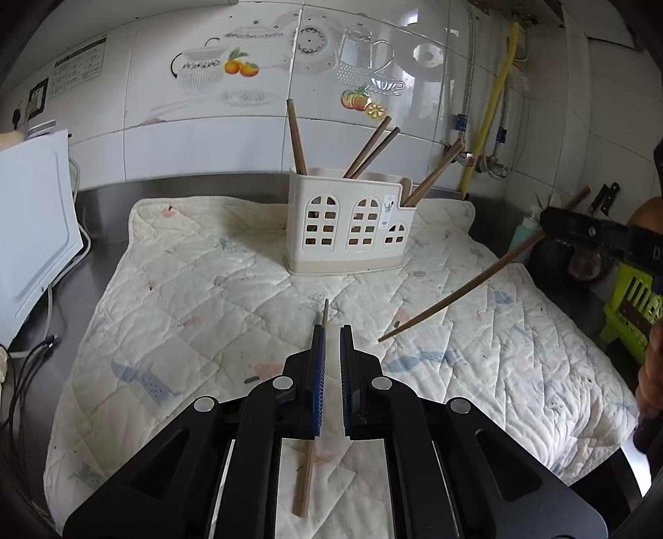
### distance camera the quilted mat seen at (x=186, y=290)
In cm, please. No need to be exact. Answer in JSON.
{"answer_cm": 29}

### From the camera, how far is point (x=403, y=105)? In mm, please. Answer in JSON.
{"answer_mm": 445}

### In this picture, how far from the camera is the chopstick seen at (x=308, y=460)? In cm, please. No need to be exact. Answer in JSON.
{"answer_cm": 15}

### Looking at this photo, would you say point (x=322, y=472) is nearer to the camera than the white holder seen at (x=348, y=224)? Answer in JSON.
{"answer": true}

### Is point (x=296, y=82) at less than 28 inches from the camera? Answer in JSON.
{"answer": true}

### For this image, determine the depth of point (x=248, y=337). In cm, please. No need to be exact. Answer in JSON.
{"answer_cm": 25}

